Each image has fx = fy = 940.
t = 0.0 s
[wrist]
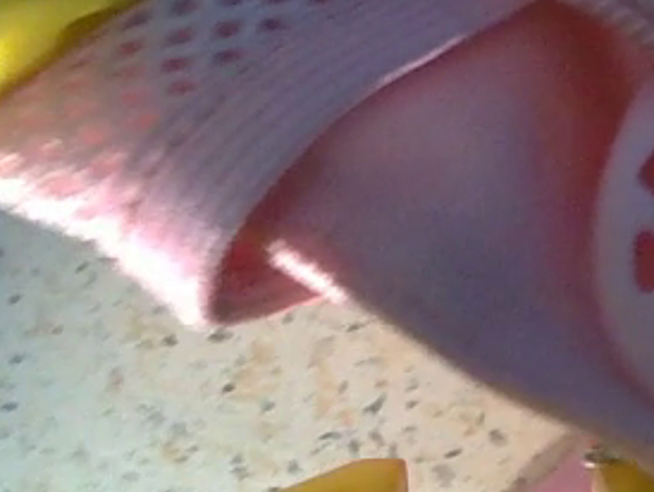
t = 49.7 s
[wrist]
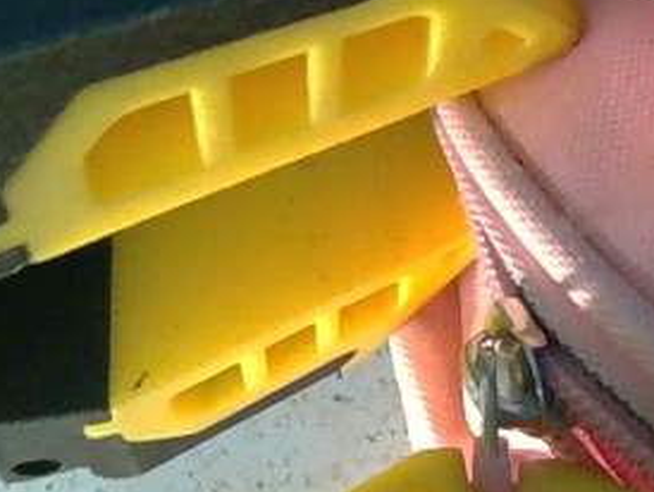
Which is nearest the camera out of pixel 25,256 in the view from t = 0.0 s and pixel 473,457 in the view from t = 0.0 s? Pixel 473,457 in the view from t = 0.0 s, it seems.
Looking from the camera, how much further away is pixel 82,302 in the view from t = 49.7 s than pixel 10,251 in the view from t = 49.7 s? 4.2 cm more distance.
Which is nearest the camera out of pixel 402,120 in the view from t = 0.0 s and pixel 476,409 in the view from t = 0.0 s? pixel 402,120 in the view from t = 0.0 s
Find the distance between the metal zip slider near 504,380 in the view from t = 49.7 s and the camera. It's about 9.2 cm away.
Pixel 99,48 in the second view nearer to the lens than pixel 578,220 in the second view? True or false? True
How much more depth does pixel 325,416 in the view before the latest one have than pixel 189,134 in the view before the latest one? Roughly 7.9 cm.
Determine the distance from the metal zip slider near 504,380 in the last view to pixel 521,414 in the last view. ~0.4 cm
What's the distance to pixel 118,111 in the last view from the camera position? It's roughly 7.1 cm from the lens.
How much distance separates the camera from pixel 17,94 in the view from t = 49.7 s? About 6.6 cm.
